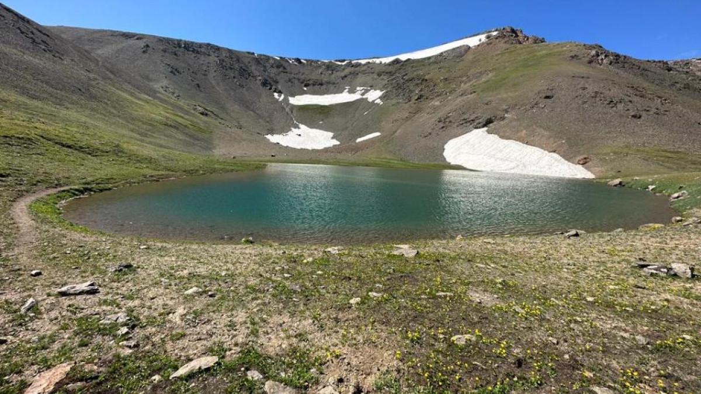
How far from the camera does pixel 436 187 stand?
209 ft

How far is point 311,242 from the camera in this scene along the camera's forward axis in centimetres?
2780

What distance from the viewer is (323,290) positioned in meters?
15.3

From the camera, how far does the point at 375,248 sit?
24016mm

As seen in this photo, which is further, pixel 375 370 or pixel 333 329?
pixel 333 329

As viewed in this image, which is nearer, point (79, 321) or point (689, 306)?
point (79, 321)

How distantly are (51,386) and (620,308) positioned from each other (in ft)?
66.6

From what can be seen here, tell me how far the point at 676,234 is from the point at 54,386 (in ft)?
124

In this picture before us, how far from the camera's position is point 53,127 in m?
68.7

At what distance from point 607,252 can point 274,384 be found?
2362 cm

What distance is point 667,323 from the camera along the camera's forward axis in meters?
12.6

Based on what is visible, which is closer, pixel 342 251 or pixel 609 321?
pixel 609 321

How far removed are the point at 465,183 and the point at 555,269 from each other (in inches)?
2105

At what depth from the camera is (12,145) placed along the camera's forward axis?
162 ft

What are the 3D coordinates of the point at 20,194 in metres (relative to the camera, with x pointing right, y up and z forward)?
(-35.53, 0.25, 34.25)

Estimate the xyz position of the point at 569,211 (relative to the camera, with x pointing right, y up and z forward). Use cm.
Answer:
(2841, -190, 4128)

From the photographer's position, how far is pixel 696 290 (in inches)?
610

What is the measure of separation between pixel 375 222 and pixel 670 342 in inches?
1005

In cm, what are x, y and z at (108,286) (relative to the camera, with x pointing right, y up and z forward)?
(-1105, -411, 1454)

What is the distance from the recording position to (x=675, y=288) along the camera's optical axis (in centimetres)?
1577

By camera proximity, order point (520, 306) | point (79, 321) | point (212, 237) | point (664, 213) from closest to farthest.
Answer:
point (79, 321), point (520, 306), point (212, 237), point (664, 213)

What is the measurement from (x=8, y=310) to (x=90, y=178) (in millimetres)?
45690

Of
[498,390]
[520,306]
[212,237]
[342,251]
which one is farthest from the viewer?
[212,237]
